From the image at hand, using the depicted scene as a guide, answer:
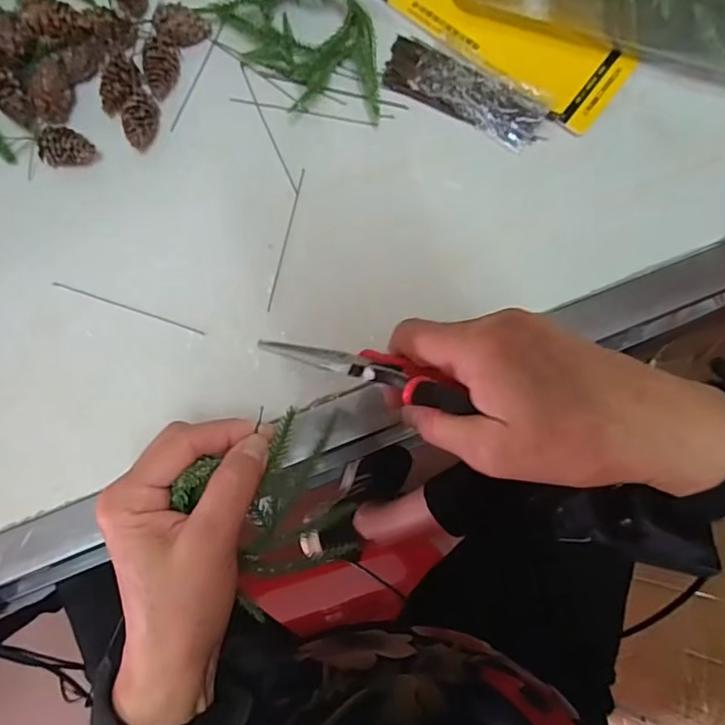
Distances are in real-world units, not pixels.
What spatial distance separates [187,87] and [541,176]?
24.5 centimetres

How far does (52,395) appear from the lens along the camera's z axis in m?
0.33

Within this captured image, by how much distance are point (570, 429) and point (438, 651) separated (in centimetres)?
25.0

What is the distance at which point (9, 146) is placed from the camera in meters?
0.36

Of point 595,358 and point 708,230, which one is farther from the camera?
point 708,230

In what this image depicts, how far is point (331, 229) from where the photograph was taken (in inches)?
14.88

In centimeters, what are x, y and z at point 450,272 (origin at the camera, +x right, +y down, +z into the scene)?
(5.5, -5.6, 37.5)

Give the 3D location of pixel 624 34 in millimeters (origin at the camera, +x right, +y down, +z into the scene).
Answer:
(178, -223, 434)

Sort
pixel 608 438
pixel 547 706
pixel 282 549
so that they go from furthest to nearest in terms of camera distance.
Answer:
pixel 282 549 → pixel 547 706 → pixel 608 438

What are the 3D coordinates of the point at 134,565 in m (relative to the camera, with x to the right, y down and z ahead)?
(-0.100, 0.089, 0.229)

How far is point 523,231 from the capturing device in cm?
39.1

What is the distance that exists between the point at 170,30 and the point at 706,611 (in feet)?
2.54

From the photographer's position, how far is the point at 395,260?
14.73 inches

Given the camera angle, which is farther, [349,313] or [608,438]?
[349,313]

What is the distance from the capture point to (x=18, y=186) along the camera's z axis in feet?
1.17

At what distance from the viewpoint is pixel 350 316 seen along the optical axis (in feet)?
1.18

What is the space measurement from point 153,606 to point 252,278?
0.699 feet

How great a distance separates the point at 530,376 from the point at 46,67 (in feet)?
1.13

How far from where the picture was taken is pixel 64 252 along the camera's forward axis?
35.5cm

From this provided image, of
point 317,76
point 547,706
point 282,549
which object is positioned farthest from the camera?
point 282,549

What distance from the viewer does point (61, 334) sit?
0.34 meters

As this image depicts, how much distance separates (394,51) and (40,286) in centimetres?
28.4
